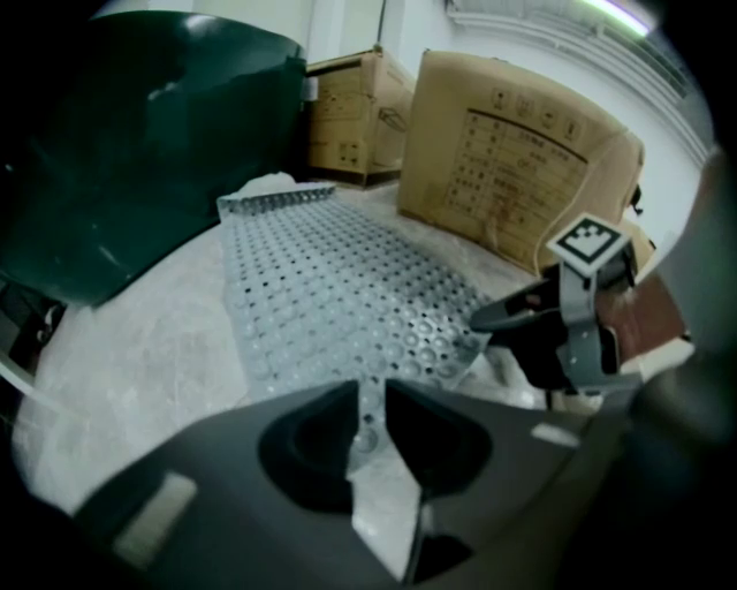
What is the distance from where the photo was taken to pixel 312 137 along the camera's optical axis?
1.838 feet

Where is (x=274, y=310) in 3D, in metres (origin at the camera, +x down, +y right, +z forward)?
(0.020, -0.123, 0.208)

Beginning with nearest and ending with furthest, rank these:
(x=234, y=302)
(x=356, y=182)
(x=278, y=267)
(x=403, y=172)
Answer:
(x=234, y=302) < (x=278, y=267) < (x=403, y=172) < (x=356, y=182)

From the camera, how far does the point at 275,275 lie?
24.9 cm

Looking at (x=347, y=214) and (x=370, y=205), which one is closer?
(x=347, y=214)

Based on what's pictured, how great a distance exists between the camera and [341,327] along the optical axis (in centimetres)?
20.3

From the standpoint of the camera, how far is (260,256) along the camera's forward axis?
0.923ft

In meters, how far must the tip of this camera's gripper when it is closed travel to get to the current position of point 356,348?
0.081

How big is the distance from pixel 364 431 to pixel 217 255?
1.320 feet

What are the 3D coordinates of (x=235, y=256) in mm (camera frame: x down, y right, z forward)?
(-74, -255, 278)

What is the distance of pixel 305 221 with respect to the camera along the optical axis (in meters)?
0.387

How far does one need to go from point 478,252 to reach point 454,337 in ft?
0.948

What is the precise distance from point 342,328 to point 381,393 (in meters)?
0.085

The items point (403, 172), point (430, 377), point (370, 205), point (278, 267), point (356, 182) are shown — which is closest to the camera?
point (430, 377)

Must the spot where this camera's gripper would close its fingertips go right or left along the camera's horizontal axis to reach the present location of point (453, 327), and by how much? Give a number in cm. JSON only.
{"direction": "right", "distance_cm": 10.3}

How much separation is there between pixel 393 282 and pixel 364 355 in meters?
0.126

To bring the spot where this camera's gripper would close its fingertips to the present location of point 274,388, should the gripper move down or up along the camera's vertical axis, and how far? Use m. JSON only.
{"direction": "down", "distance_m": 0.039}

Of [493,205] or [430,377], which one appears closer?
[430,377]

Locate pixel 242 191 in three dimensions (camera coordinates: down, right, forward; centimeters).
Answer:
(-27.1, -33.4, 35.6)

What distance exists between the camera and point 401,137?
2.063 ft

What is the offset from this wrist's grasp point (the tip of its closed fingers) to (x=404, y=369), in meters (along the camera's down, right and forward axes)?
(0.026, 0.029, 0.065)

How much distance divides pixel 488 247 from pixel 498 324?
1.127ft

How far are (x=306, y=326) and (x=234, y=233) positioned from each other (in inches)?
13.02

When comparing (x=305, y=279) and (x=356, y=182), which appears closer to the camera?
(x=305, y=279)

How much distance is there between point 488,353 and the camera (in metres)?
0.199

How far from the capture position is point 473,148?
277 mm

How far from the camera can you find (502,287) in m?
0.300
